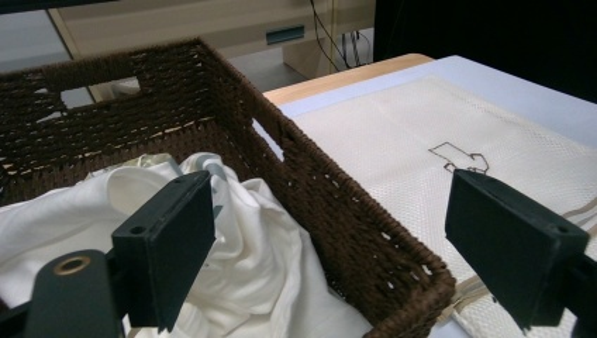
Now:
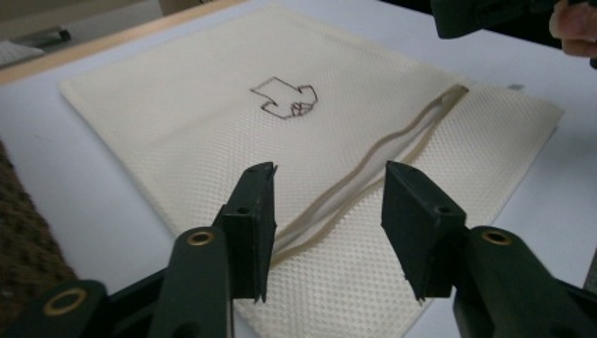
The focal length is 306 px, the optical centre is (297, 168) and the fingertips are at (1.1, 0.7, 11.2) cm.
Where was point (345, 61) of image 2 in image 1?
[508, 136]
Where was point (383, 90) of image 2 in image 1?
[551, 168]
